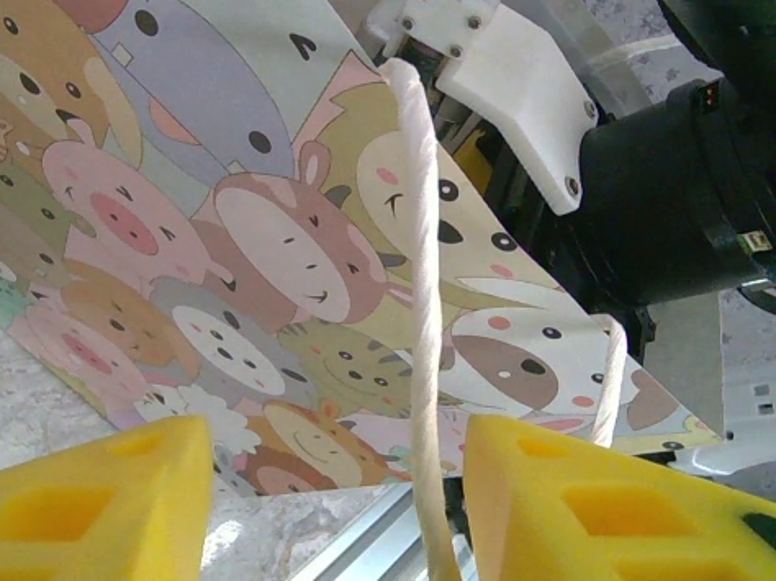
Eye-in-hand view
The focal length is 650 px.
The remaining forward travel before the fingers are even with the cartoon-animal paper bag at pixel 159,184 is 9.8 centimeters.
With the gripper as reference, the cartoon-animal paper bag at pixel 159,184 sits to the left.
